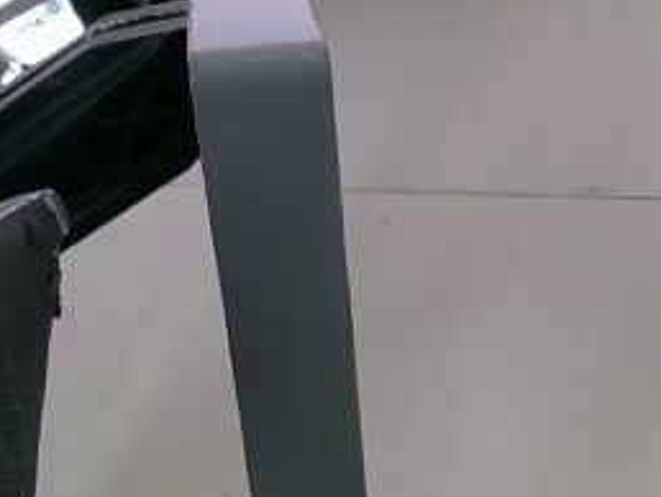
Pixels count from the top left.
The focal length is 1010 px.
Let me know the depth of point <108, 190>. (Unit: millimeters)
172
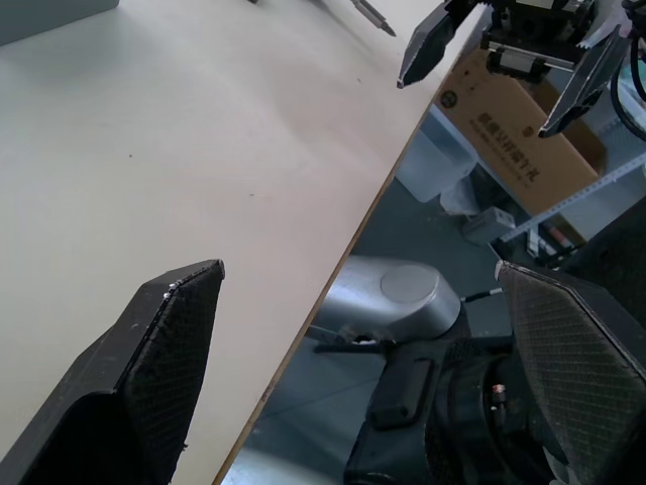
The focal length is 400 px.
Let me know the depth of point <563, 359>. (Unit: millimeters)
75
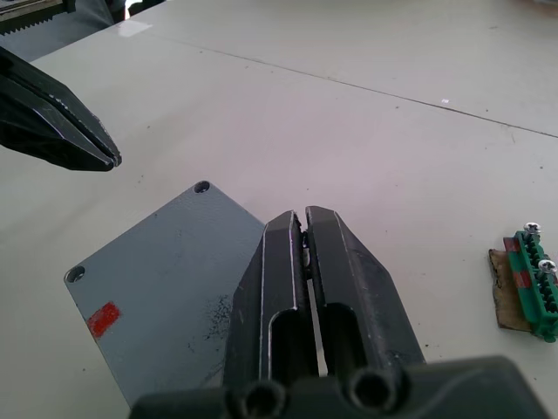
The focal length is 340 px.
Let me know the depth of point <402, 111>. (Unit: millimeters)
274
